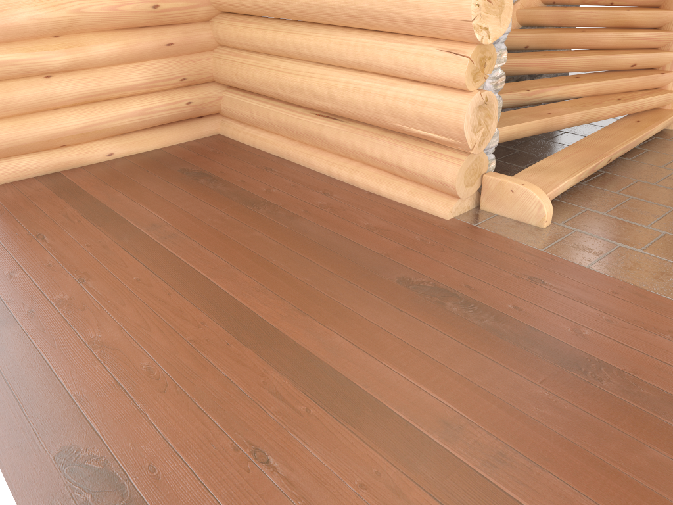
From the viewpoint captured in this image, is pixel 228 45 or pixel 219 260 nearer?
pixel 219 260

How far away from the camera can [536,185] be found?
13.6 feet

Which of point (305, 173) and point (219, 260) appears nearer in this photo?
point (219, 260)

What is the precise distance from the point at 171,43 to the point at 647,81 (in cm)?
456

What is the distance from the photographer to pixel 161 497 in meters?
2.10

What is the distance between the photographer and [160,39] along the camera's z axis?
5.40 meters

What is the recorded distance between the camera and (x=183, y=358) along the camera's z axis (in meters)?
2.80

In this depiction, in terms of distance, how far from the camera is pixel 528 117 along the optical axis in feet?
15.6

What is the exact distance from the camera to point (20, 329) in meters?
3.05

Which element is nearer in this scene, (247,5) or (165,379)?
(165,379)

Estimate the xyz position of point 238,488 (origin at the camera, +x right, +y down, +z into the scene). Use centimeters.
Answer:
(-36, 86, 213)

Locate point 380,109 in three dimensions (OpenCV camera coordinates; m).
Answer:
(0.33, -1.05, 4.27)

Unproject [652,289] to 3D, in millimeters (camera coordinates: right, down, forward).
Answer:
(1762, 207, 3252)

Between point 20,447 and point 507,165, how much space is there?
13.8 feet

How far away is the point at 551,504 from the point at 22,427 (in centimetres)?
210

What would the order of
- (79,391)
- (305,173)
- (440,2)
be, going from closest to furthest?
(79,391), (440,2), (305,173)

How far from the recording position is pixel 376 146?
451 centimetres

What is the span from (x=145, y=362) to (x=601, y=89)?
15.7ft

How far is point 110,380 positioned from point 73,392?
0.52 feet

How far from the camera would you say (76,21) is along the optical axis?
485cm

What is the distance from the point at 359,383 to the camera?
2.62 m

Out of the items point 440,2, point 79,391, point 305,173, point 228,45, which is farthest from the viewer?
point 228,45

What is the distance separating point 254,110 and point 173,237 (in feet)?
6.94
